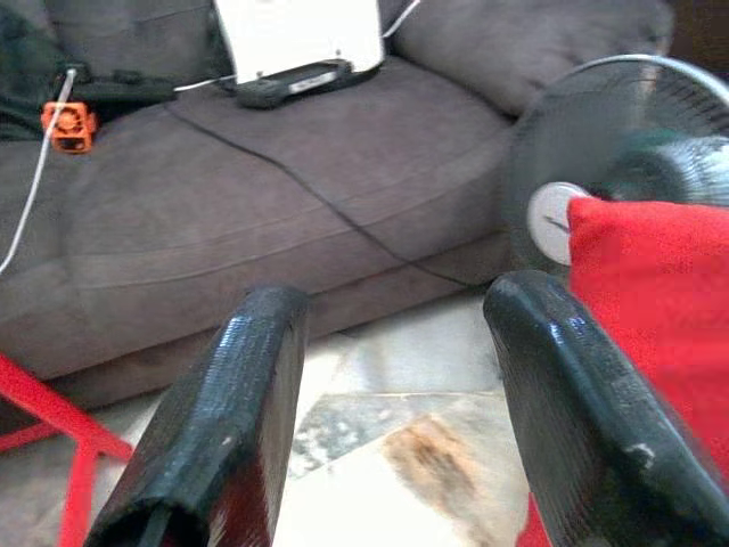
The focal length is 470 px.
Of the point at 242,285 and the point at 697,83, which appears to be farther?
the point at 242,285

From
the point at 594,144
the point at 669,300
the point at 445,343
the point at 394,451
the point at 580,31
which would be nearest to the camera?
the point at 669,300

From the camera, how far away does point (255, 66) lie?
817 millimetres

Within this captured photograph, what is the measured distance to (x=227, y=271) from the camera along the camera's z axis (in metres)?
0.65

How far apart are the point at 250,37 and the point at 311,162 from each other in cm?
31.7

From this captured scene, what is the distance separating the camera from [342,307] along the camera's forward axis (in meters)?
0.81

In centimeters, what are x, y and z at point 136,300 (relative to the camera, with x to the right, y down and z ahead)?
(-31.5, 3.8, 63.4)

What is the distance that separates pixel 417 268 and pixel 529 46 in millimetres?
377

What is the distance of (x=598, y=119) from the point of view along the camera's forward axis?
20.16 inches

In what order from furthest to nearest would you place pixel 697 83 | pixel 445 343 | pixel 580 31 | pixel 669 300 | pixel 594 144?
1. pixel 445 343
2. pixel 580 31
3. pixel 594 144
4. pixel 697 83
5. pixel 669 300

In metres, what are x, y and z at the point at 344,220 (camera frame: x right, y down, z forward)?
(-0.032, -0.074, 0.669)

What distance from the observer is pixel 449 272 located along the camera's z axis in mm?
842

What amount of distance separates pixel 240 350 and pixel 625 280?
0.38 metres

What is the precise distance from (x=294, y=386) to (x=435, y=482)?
0.72 metres

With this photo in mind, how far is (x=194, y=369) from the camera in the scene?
0.07 metres

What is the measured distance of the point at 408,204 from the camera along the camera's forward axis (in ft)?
2.25

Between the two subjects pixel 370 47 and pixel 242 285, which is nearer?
pixel 242 285

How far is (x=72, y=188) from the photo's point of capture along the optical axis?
67.7cm

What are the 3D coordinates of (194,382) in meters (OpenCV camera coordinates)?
(-0.024, 0.015, 0.063)

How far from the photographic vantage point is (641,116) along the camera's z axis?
47.5cm

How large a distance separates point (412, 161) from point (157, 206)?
0.36 m

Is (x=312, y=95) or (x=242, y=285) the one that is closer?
(x=242, y=285)

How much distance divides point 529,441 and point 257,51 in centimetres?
87.1
